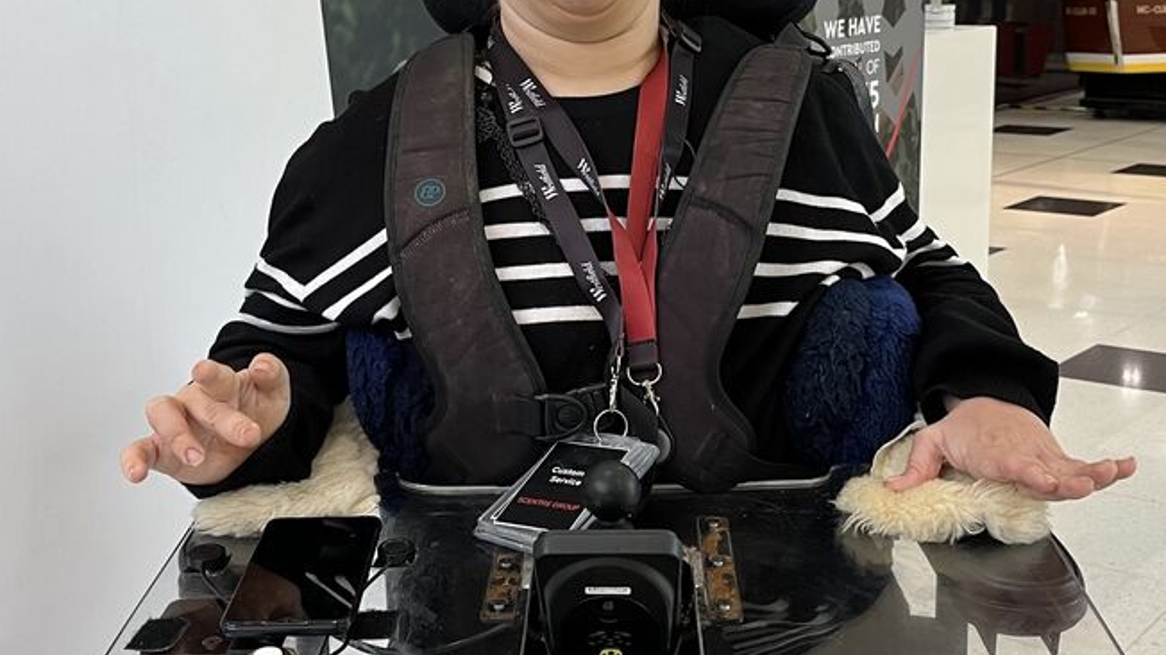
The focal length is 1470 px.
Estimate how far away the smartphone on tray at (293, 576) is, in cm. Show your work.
Edge pixels: (229, 629), (380, 521)
Actual size ≈ 12.8 cm
Size in the image = √((380 − 229)² + (629 − 521)²) = 186 px
Depth = focal length × actual size ÷ size in the image = 1470 × 12.8 ÷ 186 = 101.2 cm
